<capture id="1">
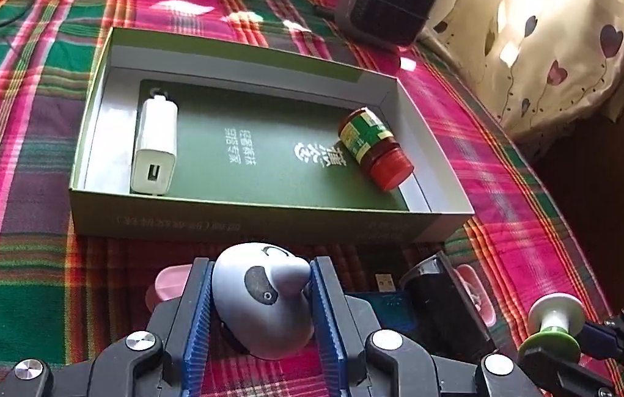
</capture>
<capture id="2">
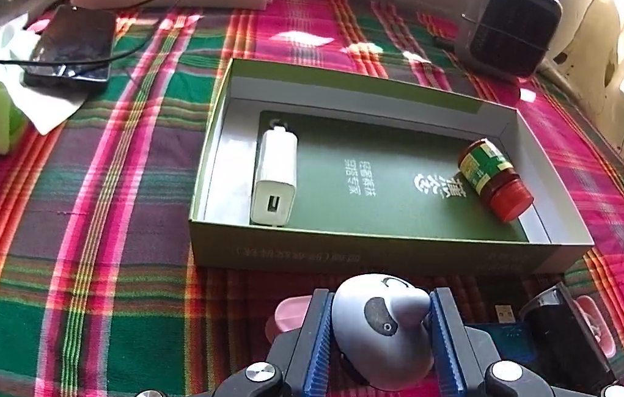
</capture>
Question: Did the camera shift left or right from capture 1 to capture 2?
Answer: left

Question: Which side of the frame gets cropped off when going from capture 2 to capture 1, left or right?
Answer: left

